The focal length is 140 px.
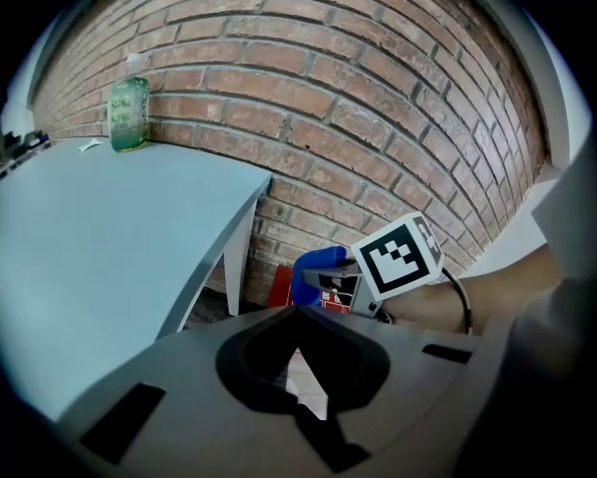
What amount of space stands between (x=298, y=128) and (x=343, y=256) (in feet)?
0.792

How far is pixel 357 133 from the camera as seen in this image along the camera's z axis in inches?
8.21

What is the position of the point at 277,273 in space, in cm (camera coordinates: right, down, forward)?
(-5.6, 9.4, 36.3)

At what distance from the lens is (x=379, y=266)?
0.406 ft

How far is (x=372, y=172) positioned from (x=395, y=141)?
7.5 centimetres

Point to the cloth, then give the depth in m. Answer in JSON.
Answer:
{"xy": [299, 279], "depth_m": 0.252}

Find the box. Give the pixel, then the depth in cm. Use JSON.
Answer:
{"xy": [281, 286], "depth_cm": 34.1}

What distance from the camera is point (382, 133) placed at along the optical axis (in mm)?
201

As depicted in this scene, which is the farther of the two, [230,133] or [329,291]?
[230,133]

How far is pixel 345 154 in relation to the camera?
236 millimetres

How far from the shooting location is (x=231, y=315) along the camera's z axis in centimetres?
66.9

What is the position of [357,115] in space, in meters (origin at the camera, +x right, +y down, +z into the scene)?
(0.103, -0.213, 0.189)

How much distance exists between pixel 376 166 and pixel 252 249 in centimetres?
39.1

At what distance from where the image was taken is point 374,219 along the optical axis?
32.0 cm

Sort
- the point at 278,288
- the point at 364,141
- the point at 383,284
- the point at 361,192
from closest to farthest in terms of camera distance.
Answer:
the point at 383,284 → the point at 364,141 → the point at 361,192 → the point at 278,288

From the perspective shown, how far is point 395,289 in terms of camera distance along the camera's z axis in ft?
0.370

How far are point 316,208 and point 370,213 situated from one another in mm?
130

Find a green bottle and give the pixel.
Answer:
[128,114]

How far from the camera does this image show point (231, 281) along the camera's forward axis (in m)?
0.419

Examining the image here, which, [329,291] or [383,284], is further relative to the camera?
[329,291]
